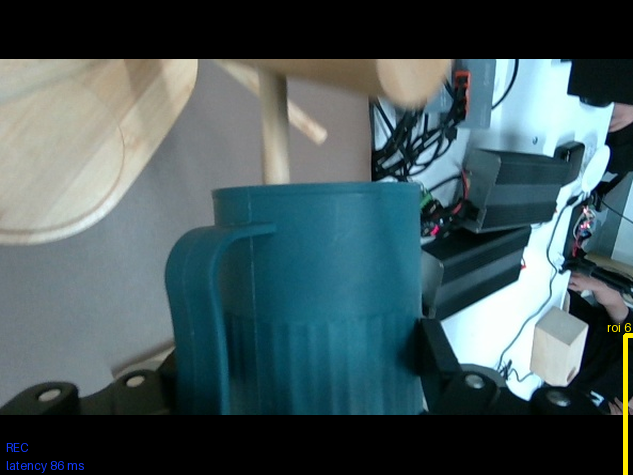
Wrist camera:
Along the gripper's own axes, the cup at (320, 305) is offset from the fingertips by 0 centimeters right, 3 centimeters up and 4 centimeters back.
